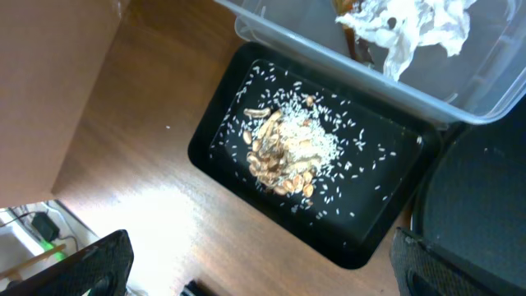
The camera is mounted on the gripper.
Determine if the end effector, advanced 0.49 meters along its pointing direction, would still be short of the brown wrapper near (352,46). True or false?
false
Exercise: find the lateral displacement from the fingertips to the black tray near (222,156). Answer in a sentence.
The lateral move that lines the hand up with the black tray near (222,156) is 6 centimeters left.
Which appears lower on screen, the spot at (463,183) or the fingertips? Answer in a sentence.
In the picture, the fingertips appear lower than the spot at (463,183).
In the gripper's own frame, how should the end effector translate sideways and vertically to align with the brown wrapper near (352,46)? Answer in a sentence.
The alignment correction needed for the brown wrapper near (352,46) in the gripper's own frame is 11 centimeters right and 4 centimeters up.
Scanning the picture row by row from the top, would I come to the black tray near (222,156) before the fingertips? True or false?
True.
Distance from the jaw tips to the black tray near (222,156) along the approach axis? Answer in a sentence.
Ignoring sideways offset, the black tray near (222,156) is ahead of the fingertips along the gripper's axis by 29 centimeters.
